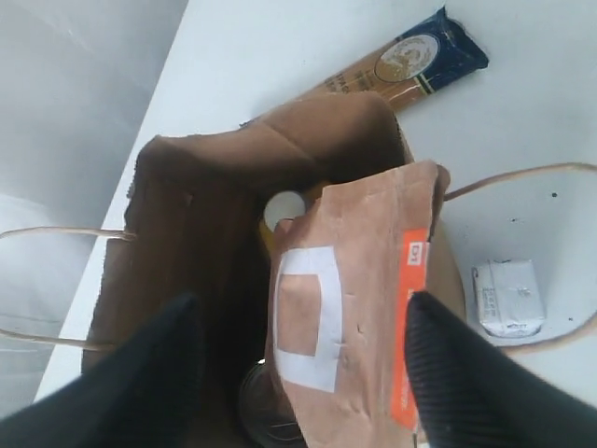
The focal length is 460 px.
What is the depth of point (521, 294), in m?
0.335
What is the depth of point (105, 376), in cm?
7.8
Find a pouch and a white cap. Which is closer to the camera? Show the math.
Pouch: pixel (359, 346), depth ≈ 20.5 cm
White cap: pixel (282, 208), depth ≈ 36.5 cm
Depths: 20.5 < 36.5
Answer: pouch
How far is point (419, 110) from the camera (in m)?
0.533
